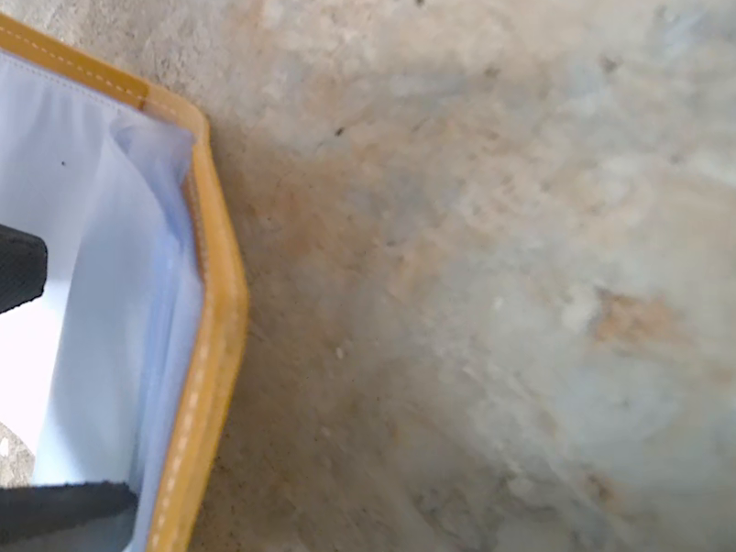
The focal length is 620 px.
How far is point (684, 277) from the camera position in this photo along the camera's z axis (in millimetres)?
84

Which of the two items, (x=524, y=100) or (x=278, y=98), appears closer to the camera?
(x=524, y=100)

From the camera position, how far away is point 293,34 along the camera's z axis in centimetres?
11.7

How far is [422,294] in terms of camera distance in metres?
0.102

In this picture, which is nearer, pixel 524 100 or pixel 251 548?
pixel 524 100

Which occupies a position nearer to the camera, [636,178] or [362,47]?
[636,178]

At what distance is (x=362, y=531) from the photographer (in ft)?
0.355

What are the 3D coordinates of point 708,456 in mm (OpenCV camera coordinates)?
(34, 18, 83)

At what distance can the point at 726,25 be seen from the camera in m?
0.082

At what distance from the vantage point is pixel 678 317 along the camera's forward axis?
8.4cm

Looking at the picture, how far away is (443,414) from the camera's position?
0.328ft

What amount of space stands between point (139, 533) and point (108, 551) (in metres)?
0.011

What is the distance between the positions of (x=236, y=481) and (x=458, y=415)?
52 mm

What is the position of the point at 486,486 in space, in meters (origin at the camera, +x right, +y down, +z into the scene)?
(0.015, 0.027, 0.097)

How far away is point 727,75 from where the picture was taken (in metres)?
0.082

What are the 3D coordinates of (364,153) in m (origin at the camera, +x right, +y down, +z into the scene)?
(-0.002, -0.019, 0.108)

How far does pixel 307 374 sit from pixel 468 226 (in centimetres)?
3.8

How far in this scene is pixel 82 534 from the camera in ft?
0.312

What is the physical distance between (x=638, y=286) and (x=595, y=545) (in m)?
0.030

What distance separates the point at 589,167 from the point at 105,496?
89 millimetres

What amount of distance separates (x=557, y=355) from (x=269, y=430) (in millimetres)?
54
